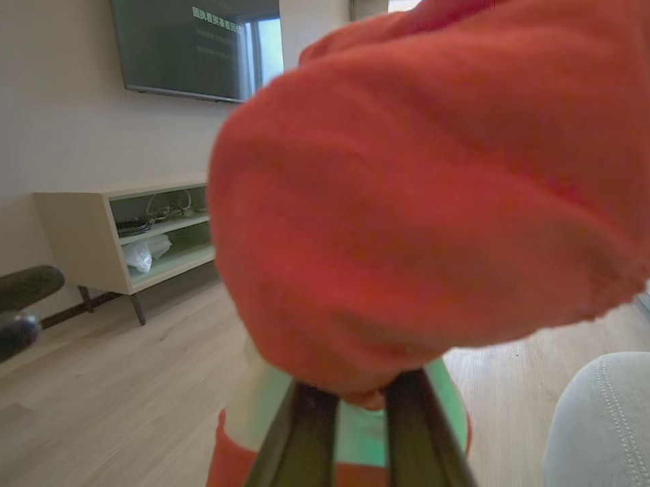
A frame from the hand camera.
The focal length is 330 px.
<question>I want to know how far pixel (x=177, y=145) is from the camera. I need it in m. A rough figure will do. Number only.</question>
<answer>1.7</answer>
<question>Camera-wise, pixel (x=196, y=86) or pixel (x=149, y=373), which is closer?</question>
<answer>pixel (x=149, y=373)</answer>
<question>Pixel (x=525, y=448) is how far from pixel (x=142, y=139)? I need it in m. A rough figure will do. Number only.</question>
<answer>1.7</answer>
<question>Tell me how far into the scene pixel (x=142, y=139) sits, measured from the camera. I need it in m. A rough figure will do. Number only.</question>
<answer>1.5</answer>
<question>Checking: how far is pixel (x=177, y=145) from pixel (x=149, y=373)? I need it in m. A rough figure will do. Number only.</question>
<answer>1.1</answer>
